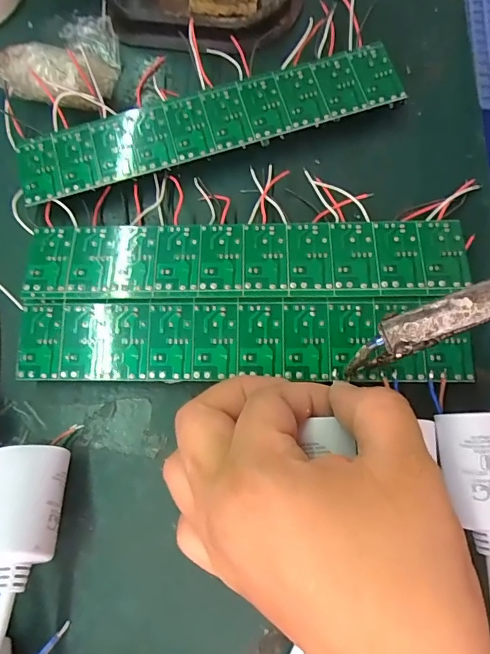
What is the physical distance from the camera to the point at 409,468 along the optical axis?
0.132 meters

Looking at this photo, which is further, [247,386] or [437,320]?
[247,386]

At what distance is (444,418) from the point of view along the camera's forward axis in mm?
172

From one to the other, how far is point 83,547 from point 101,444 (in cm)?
4.3

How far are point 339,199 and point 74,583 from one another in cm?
21.2

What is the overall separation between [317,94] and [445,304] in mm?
136

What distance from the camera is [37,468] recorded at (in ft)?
0.575

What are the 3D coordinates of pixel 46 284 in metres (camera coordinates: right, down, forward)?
(-0.090, -0.019, 0.198)

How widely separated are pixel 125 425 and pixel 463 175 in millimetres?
209

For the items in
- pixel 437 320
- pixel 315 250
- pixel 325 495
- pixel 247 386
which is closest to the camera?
pixel 325 495

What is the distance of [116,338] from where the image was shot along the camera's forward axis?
0.198 m

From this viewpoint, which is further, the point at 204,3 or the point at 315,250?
the point at 204,3

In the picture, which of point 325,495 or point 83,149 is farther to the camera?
point 83,149

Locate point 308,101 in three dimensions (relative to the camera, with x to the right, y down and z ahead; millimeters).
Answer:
(33, -117, 225)

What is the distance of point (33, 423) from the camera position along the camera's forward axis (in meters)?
0.202

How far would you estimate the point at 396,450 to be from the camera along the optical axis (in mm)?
136

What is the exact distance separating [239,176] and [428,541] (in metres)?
0.183

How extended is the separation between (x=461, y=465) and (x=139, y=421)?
0.135 meters

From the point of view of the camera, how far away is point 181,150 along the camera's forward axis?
0.728 feet

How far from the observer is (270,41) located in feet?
0.822

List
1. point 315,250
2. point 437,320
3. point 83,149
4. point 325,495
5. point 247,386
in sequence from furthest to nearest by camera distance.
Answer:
1. point 83,149
2. point 315,250
3. point 247,386
4. point 437,320
5. point 325,495

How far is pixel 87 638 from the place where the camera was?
0.575 feet

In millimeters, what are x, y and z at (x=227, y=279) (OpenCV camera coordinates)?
(-8, -21, 195)
